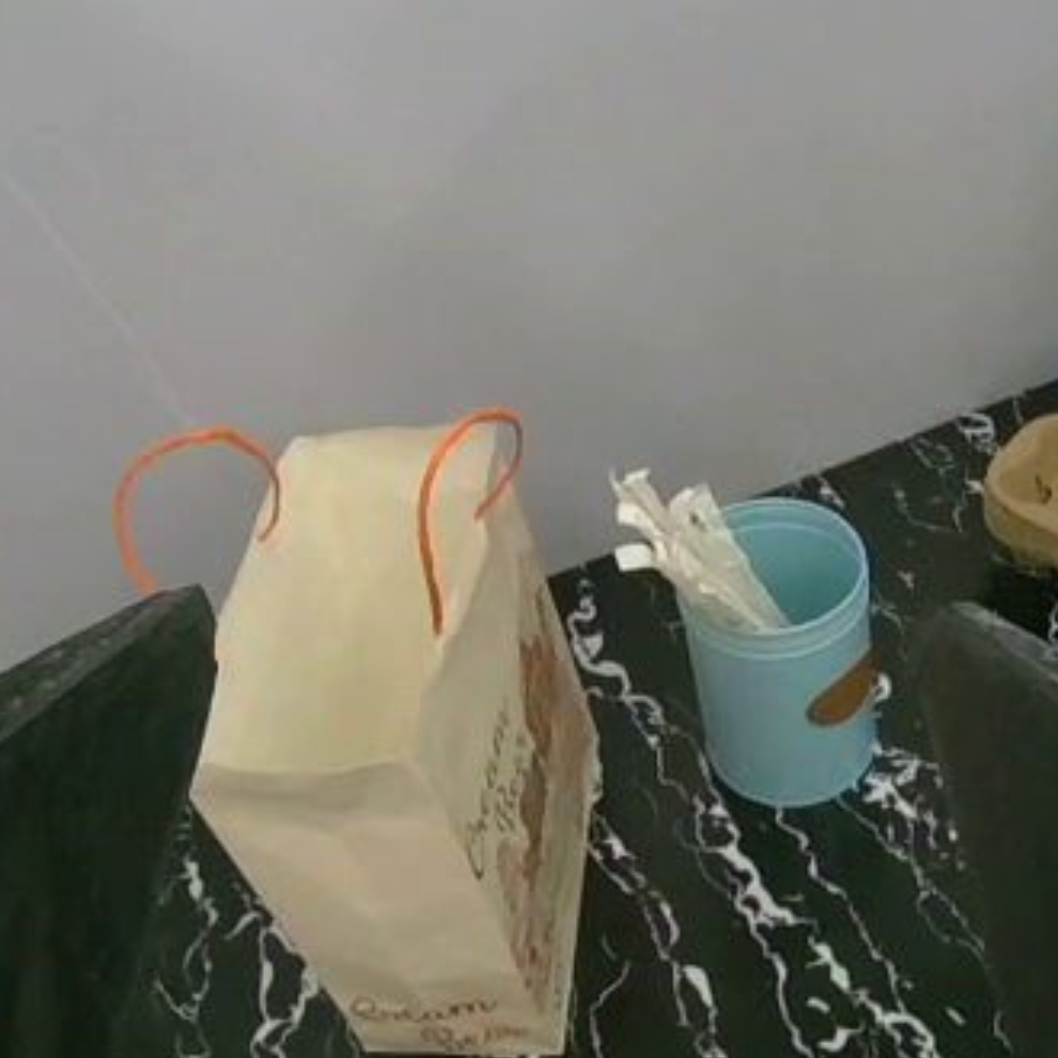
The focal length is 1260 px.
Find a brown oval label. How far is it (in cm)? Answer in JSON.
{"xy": [848, 694], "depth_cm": 70.0}
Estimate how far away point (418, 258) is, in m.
0.75
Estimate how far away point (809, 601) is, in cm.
75.1
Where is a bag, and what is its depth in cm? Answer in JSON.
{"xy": [399, 774], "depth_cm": 49.6}
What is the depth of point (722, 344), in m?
0.87
